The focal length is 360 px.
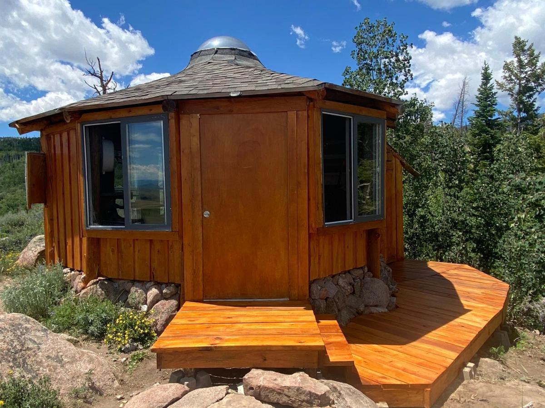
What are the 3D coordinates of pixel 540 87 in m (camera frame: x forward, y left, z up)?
(25.17, -18.96, 8.27)

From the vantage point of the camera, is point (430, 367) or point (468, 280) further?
point (468, 280)

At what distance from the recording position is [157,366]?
9.68 feet

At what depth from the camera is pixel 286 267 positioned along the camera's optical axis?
4027 millimetres

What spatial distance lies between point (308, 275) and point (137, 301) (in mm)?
2125

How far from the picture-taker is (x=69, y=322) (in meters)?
4.18

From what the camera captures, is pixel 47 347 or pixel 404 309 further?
pixel 404 309

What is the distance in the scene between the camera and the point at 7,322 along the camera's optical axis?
3.23 metres

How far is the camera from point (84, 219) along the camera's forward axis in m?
4.55

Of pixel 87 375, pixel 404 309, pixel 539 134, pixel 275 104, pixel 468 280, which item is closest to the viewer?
pixel 87 375

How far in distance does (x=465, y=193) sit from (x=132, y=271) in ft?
26.0

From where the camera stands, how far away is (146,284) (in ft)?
14.6

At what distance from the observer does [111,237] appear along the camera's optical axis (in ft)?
14.5

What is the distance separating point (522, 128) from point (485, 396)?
27.6 m

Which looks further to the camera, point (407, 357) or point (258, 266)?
point (258, 266)

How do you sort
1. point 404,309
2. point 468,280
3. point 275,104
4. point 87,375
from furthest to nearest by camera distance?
point 468,280
point 404,309
point 275,104
point 87,375

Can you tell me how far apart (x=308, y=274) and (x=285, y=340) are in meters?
1.12

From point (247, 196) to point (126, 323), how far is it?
76.8 inches

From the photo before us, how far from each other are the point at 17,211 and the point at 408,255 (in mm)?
17363

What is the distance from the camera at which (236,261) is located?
4070mm

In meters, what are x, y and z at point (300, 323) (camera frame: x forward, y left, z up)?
(3.37, -0.26, -1.14)

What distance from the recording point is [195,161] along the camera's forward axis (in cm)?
400

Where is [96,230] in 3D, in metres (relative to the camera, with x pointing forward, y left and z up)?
(4.46, 2.21, -0.33)
